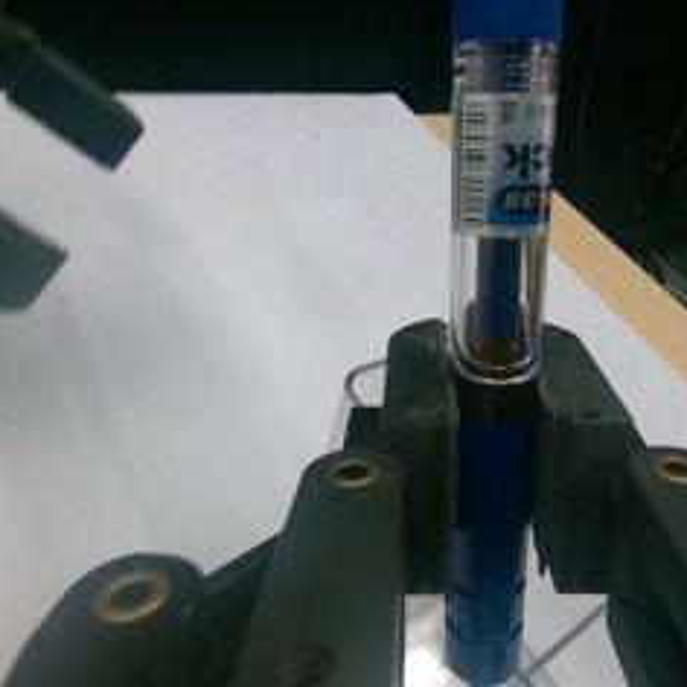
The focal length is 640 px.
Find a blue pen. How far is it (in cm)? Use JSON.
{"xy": [507, 18], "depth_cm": 7.1}
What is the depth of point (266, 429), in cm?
27.5
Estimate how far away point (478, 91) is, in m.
0.075
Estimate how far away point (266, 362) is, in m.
0.302
